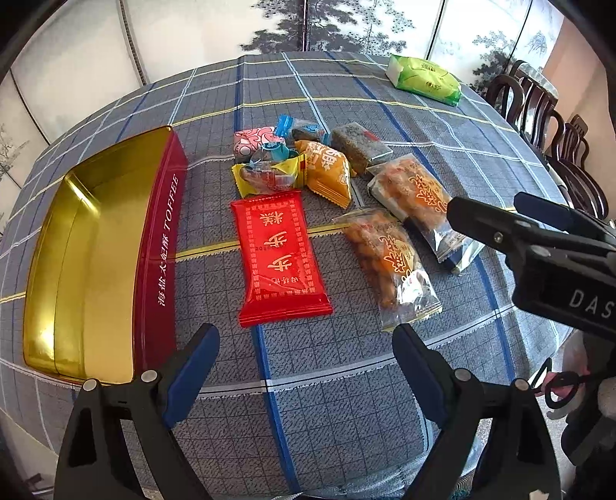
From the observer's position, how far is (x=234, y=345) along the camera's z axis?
152 millimetres

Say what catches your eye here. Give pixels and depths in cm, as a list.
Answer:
- red toffee tin (158, 250): 14.6 cm
- pink candy (252, 142): 20.0 cm
- dark seed bar (360, 148): 19.8 cm
- red packet (281, 258): 16.6 cm
- yellow candy (266, 177): 17.5 cm
- orange packet (327, 173): 18.1 cm

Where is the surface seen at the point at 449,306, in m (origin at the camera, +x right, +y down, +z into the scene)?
(0.119, 0.037, 0.169)

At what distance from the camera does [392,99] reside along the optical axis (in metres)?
0.299

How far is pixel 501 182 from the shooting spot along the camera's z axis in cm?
24.0

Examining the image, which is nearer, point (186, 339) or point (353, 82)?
point (186, 339)

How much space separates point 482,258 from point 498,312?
5.7 centimetres

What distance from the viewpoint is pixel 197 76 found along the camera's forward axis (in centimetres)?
33.7

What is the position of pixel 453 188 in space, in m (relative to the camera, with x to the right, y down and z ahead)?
(0.165, -0.082, 0.221)

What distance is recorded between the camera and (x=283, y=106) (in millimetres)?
269

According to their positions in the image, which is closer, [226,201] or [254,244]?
[254,244]

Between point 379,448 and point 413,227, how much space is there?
0.177m

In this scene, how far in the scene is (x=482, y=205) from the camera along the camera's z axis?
0.276 feet

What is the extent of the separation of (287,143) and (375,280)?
0.504 feet

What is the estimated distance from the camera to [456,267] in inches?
6.50

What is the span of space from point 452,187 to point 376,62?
0.414 m

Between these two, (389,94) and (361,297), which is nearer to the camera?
(361,297)

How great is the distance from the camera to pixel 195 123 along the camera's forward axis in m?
0.255
